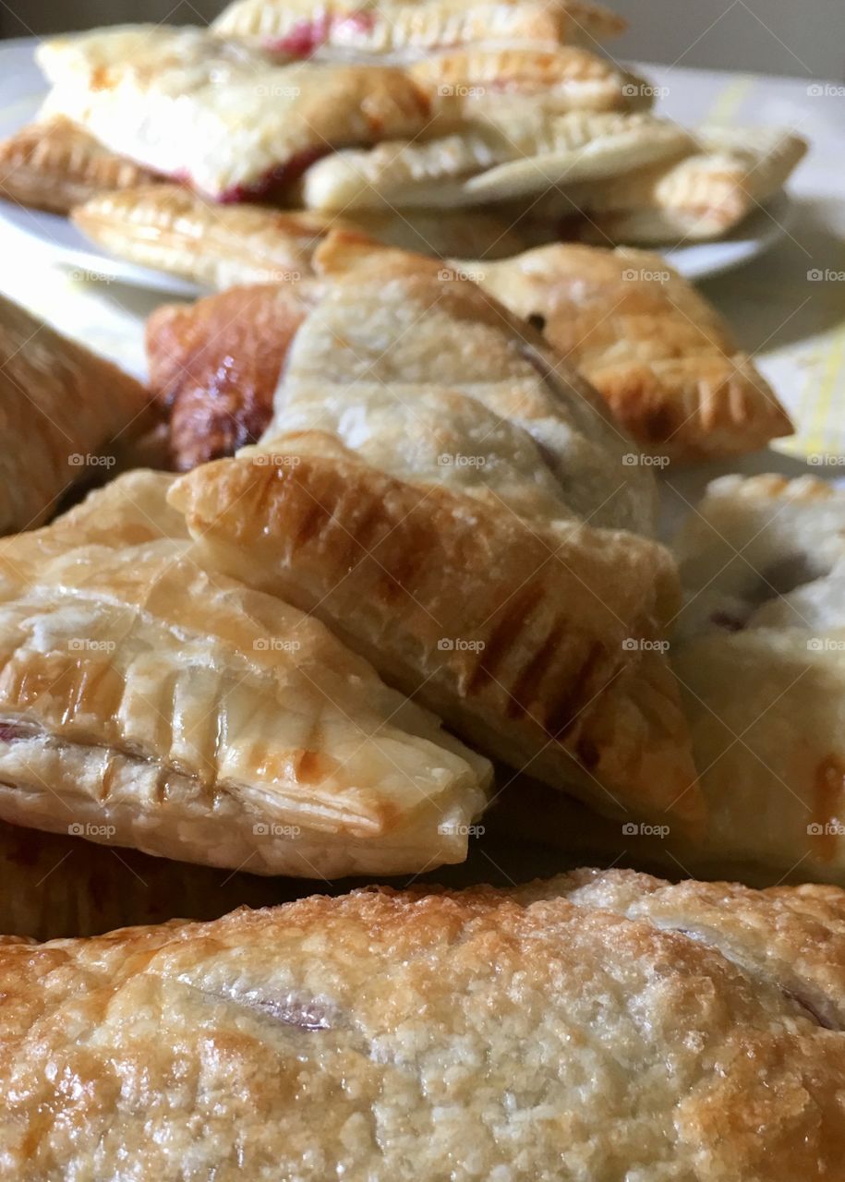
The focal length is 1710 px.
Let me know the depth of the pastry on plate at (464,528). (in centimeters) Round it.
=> 28 centimeters.
